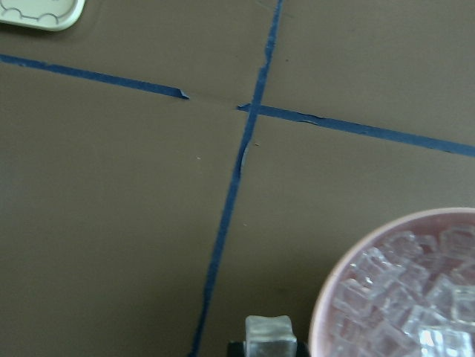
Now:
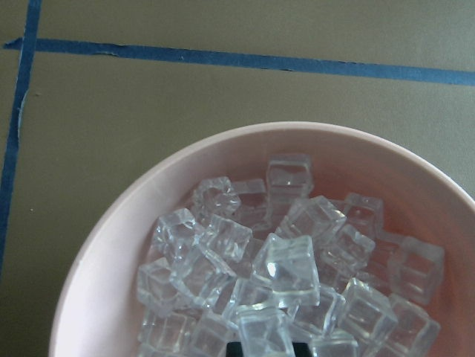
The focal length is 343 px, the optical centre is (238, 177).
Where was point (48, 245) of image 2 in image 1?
[252, 252]
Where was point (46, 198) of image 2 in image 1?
[255, 219]
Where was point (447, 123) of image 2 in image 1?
out of view
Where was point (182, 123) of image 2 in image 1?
[361, 179]
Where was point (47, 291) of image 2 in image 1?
[248, 285]
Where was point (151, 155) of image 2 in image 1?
[335, 200]
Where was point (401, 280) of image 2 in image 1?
out of view
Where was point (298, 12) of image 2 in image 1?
[463, 107]
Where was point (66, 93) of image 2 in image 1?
[277, 146]
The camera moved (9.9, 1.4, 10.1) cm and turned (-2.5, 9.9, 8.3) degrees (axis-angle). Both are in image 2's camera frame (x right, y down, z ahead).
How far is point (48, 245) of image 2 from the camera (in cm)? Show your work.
Match in image 1: (252, 252)
Lens distortion: small
Corrected for the turn = (252, 252) rotated by (2.5, -9.9, -8.3) degrees = (202, 238)
Parallax in x = 202 - 48 = 154 px
Pixels from centre = 202 - 238 = -36 px
Depth = (focal length * move right - pixels from centre * move ahead) / parallax = (343 * 9.9 - (-36) * 10.1) / 154 = (3395.7 - (-363.6)) / 154 = 3759.3 / 154 = 24.4 cm
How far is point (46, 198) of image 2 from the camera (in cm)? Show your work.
Match in image 1: (255, 219)
Lens distortion: small
Corrected for the turn = (255, 219) rotated by (2.5, -9.9, -8.3) degrees = (201, 205)
Parallax in x = 201 - 46 = 155 px
Pixels from centre = 201 - 238 = -37 px
Depth = (focal length * move right - pixels from centre * move ahead) / parallax = (343 * 9.9 - (-37) * 10.1) / 155 = (3395.7 - (-373.7)) / 155 = 3769.4 / 155 = 24.3 cm
